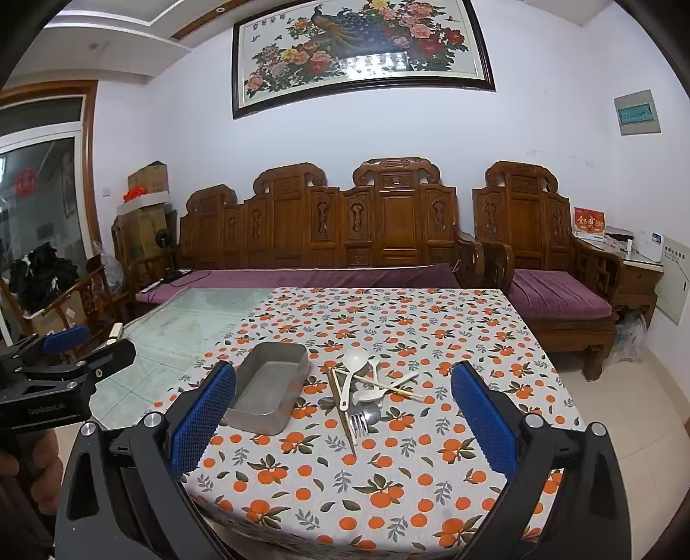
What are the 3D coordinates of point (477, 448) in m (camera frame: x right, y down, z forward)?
(0.204, 0.241, 0.315)

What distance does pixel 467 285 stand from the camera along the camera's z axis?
42.14 inches

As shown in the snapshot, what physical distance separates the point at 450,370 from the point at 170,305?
1.069m

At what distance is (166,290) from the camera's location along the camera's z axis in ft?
4.781

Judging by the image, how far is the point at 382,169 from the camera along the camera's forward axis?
1.460 m

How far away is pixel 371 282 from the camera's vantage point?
1.314m

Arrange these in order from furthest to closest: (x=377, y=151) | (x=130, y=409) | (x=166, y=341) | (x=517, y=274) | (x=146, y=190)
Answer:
(x=146, y=190) > (x=377, y=151) > (x=517, y=274) > (x=166, y=341) > (x=130, y=409)

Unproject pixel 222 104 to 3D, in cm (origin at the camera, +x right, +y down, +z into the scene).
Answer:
(-94.7, -145.6, 154.1)

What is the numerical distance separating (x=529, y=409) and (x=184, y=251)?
236.3cm

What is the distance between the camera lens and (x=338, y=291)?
95.3 cm

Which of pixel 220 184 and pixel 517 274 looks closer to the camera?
pixel 517 274

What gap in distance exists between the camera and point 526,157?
1.208m

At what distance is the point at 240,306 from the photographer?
906 millimetres

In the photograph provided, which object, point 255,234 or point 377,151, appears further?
point 255,234

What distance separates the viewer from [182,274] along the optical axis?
5.926 feet

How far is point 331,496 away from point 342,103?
184.5 centimetres

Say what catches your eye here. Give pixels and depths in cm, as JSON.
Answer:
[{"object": "carved wooden sofa", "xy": [319, 228], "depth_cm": 162.6}, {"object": "empty rectangular metal tin", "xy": [271, 392], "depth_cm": 48.4}, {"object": "metal spoon", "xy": [373, 414], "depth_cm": 41.4}, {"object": "orange-print tablecloth", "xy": [431, 336], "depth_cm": 62.6}]

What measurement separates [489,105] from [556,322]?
1.320m
